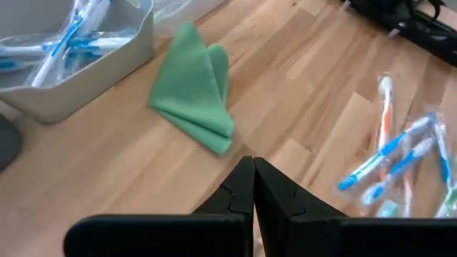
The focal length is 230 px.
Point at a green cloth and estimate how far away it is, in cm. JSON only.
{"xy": [193, 100], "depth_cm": 30.9}
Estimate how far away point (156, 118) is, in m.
0.300
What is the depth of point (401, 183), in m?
0.314
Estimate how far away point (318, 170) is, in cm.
30.5
